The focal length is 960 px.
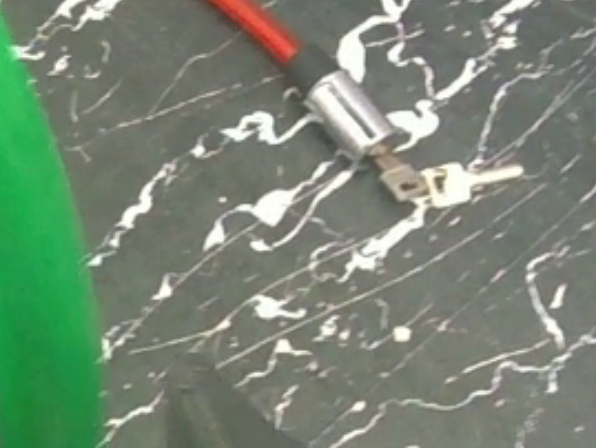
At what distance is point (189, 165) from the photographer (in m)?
0.45

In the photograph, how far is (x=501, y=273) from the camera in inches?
16.91

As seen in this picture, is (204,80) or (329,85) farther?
(204,80)

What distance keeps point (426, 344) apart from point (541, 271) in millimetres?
58

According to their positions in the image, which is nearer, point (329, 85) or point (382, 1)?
point (329, 85)

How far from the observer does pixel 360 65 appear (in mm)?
475

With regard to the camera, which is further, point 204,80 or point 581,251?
point 204,80

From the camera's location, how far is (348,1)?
49.0 cm

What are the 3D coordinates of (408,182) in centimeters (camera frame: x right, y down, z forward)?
(4.6, -1.8, 44.2)

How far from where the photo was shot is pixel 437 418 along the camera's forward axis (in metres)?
0.40

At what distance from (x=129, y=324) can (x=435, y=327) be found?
0.13 metres

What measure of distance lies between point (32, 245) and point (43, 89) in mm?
410

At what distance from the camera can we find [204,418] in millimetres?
118

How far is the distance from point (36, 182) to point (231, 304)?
34.7 centimetres

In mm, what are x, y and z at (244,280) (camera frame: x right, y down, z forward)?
(-25, 25, 429)

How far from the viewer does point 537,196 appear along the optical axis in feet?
1.46

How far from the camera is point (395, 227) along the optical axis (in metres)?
0.44

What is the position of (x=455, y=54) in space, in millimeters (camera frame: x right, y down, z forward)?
(70, -79, 476)

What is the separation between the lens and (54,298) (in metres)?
0.09

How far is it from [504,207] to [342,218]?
6.8cm
